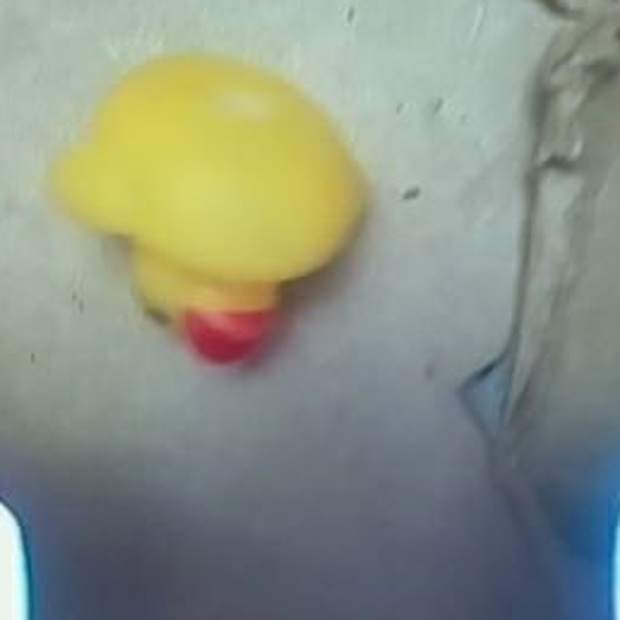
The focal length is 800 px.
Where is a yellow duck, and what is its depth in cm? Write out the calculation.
Position in the image: (231, 186)
Endpoints: (103, 100), (307, 272)
Size in the image = √((307 - 103)² + (272 - 100)²) = 267 px
Real size ≈ 3.1 cm
Distance from the camera = focal length × real size / size in the image = 800 × 3.1 / 267 = 9.3 cm
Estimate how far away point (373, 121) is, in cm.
10.3
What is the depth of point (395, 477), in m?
0.099
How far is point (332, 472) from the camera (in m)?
0.099
